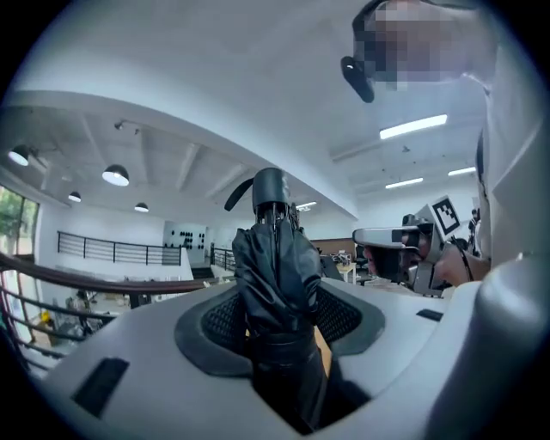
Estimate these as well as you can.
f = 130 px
Prompt: Where along the depth axis is the spot at (204, 200), counting from the camera?
Options: 20.9 feet | 10.3 feet | 42.6 feet
Response: 20.9 feet

Prompt: Camera-to-spot at (202, 183) range?
Options: 4.0 feet | 16.8 feet | 10.4 feet | 6.5 feet
Response: 16.8 feet

Prompt: How far is the spot at (358, 124) to the spot at (233, 161)?
Options: 25.6 feet | 12.0 feet | 2.7 feet | 5.7 feet
Response: 12.0 feet

Prompt: 25 feet — is the spot at (169, 174) closer than that to the camera?
Options: No | Yes
Response: Yes

